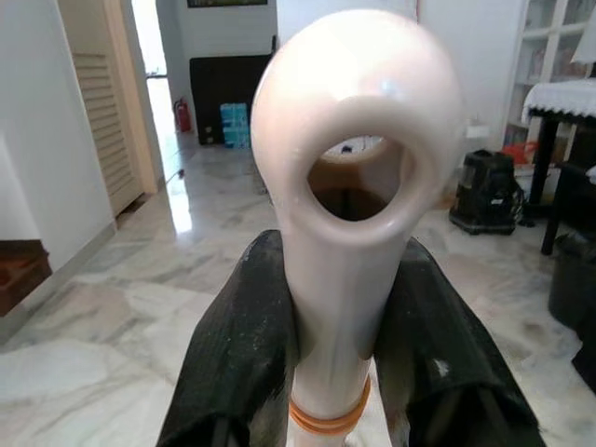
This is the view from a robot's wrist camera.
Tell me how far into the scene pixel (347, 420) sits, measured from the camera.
about 0.099 m

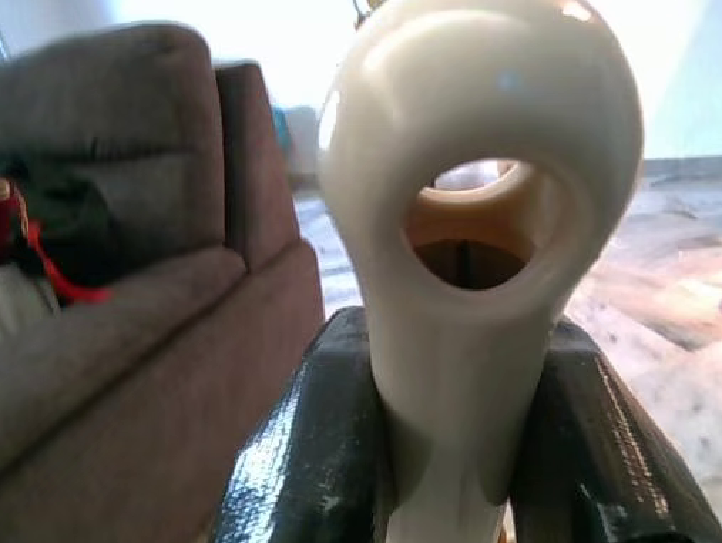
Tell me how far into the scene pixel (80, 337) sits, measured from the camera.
about 0.851 m

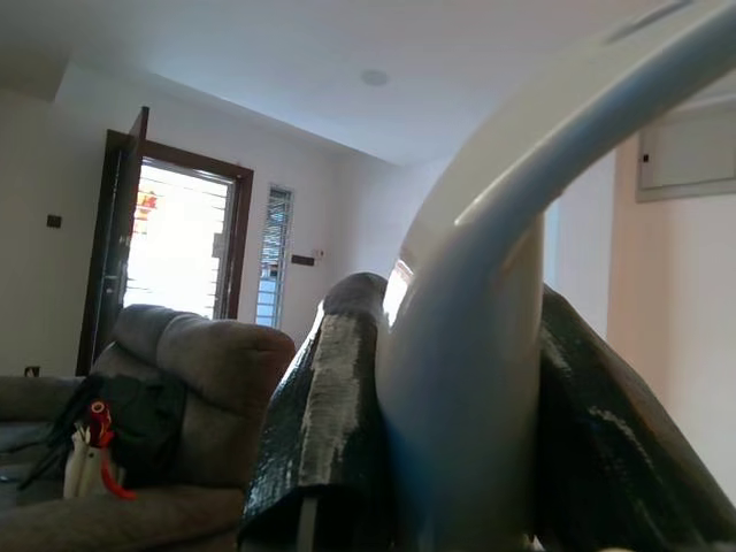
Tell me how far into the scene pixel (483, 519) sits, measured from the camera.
about 0.060 m

